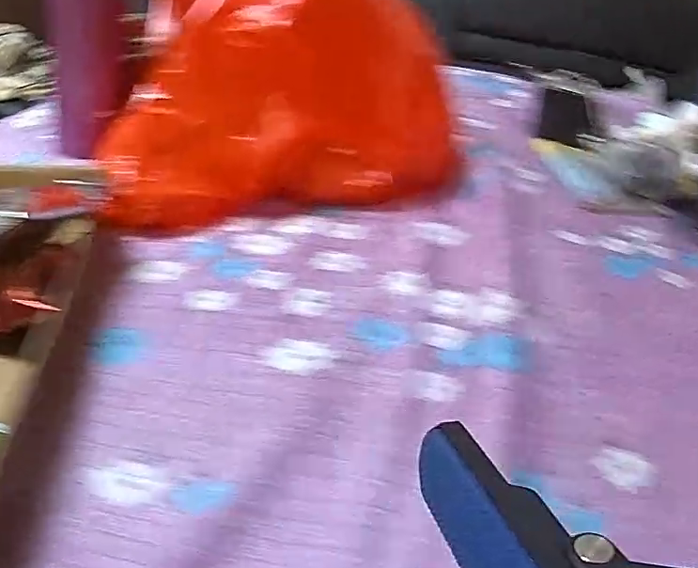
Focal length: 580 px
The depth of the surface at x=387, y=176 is 37.1 cm.
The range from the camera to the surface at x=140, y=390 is 24.7 cm.
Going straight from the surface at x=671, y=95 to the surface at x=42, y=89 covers 156.7 cm.
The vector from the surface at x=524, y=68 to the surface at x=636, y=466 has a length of 129.4 cm.
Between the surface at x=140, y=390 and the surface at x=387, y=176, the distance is 20.9 cm.
